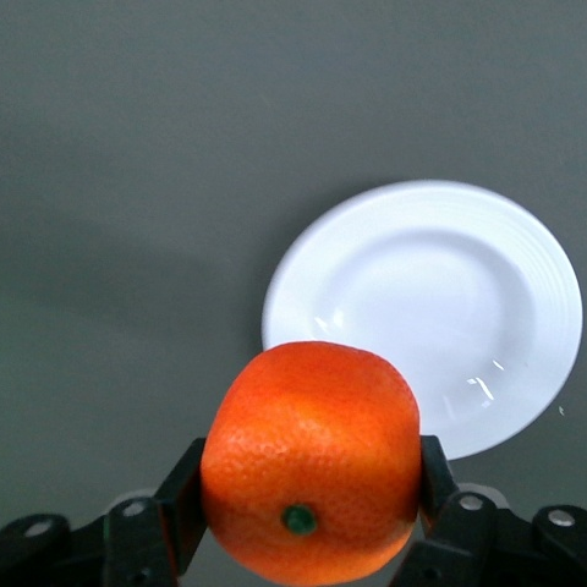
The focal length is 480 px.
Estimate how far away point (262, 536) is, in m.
0.12
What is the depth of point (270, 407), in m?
0.13
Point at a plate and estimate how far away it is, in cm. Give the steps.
Location: (439, 278)
Opposite edges: (308, 226), (565, 380)
Size in pixels = √((565 − 308)² + (380 − 226)²) = 300 px
Real size ≈ 21.6 cm
Distance = focal length × real size / size in pixels = 480 × 21.6 / 300 = 34.6 cm
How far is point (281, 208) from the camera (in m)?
0.33
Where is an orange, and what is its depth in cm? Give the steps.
Location: (310, 467)
Opposite edges: (201, 463), (420, 463)
Size in pixels = 420 − 201 = 219 px
Real size ≈ 6.1 cm
Distance = focal length × real size / size in pixels = 480 × 6.1 / 219 = 13.4 cm
